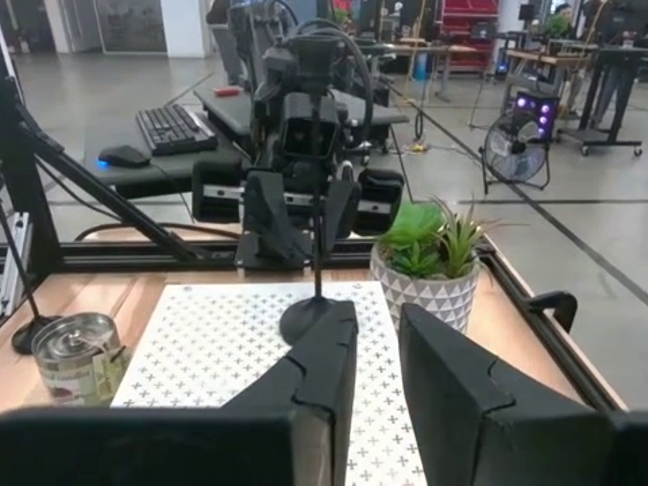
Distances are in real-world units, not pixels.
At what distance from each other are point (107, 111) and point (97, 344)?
4369mm

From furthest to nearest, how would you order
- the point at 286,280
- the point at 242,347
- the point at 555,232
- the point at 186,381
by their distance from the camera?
the point at 555,232
the point at 286,280
the point at 242,347
the point at 186,381

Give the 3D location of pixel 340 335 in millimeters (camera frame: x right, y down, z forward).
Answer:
(3, 18, 84)

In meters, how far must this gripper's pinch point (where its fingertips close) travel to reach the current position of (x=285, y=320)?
0.280

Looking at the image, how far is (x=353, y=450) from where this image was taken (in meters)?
0.279

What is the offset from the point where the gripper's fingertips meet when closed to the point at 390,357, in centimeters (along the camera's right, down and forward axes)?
(4.1, 7.4, 24.6)

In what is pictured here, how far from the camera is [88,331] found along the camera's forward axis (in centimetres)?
45.3

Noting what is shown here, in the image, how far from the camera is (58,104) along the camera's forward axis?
4.351m

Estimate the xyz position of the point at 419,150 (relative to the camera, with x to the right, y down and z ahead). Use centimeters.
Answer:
(99.6, -96.3, 456.4)

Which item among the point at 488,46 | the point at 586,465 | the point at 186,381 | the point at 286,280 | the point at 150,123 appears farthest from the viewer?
the point at 488,46

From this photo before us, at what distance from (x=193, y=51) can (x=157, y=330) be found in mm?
6268

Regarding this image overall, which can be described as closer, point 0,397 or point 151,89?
point 0,397

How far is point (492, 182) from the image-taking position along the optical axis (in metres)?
3.741

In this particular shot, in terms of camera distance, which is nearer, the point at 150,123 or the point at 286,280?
the point at 286,280

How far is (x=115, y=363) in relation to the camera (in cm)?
43.8

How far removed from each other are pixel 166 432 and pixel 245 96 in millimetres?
1387

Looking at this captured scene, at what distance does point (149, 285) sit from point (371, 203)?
437 mm

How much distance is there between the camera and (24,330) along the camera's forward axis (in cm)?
57.9

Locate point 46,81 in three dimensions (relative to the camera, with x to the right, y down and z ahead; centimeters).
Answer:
(-317.9, -185.0, 511.2)

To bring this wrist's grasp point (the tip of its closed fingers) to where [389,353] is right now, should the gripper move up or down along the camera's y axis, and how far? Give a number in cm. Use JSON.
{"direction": "down", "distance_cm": 7.1}

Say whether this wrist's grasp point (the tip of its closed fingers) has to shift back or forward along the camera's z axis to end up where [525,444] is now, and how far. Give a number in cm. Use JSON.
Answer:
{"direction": "back", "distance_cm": 6.1}

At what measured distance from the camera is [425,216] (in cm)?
53.1

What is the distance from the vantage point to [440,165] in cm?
416.1

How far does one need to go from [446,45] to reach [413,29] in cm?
53.8

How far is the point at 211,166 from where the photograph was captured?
386 millimetres

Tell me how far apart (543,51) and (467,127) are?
118.5 centimetres
